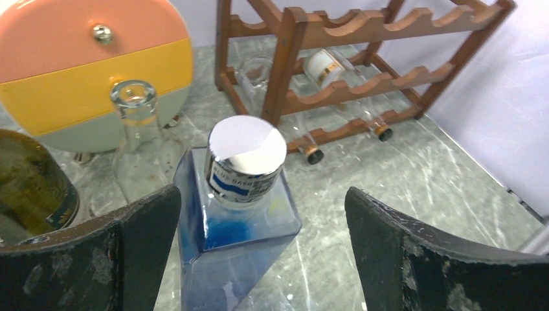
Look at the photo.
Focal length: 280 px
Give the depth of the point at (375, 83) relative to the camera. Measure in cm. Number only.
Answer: 45.9
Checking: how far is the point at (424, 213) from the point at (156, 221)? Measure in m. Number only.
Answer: 0.503
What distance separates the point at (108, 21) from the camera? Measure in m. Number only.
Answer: 0.303
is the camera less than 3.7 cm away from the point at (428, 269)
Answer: no
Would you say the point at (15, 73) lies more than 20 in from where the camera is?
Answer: no
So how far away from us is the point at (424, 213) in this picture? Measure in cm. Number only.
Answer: 49.9
